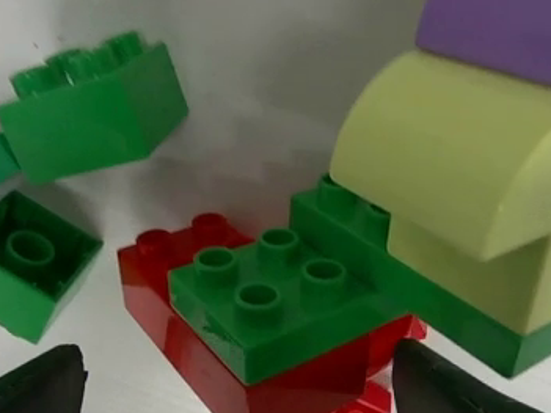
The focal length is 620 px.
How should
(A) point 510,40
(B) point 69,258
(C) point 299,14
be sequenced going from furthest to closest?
(B) point 69,258
(C) point 299,14
(A) point 510,40

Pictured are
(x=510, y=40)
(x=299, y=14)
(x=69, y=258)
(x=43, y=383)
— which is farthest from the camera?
(x=69, y=258)

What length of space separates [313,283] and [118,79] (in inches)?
2.27

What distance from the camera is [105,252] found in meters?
0.188

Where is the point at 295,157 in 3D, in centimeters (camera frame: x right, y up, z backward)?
(0.5, 1.2, -16.3)

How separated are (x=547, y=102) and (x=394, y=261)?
0.044 m

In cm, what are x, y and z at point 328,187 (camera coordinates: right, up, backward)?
(1.2, 0.4, -13.8)

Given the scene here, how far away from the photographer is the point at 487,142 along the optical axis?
86mm

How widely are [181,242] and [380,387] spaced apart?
3.04 inches

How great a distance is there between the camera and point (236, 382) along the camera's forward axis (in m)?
0.119

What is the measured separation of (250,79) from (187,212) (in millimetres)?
43

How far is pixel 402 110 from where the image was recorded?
0.096 metres

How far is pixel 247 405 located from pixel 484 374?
9.5 centimetres

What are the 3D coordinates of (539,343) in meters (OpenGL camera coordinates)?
(0.044, -0.023, -0.101)

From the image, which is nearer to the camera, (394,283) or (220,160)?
(394,283)

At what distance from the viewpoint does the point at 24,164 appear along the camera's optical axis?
0.463ft

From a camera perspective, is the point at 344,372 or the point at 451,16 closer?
the point at 451,16

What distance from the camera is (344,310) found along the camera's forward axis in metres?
0.121

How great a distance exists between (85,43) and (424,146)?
4.01 inches

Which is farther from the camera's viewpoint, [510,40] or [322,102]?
[322,102]

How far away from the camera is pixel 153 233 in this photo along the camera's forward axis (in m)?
0.157

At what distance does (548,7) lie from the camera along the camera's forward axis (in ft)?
0.280

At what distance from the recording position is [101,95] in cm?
13.1
